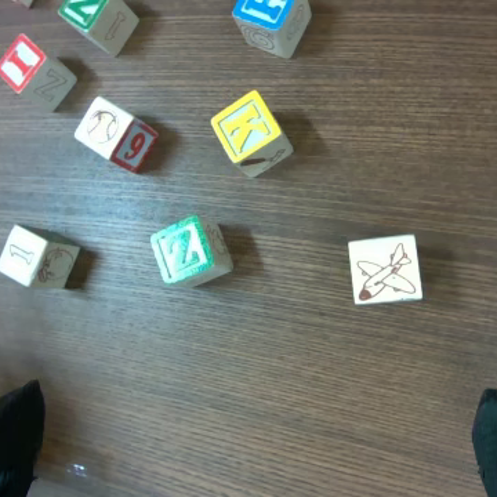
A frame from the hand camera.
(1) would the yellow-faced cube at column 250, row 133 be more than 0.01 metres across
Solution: yes
